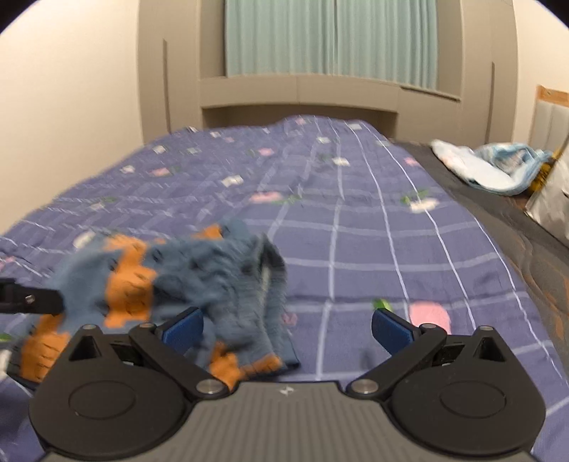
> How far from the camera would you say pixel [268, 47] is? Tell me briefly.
About 1.672 m.
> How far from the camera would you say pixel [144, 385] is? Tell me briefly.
About 0.050 m.
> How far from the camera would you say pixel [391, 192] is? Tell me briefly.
About 0.414 m.
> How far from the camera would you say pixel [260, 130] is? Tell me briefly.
About 1.112 m.
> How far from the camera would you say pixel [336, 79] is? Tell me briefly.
About 1.400 m.
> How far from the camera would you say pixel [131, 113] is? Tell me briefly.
About 1.524 m.
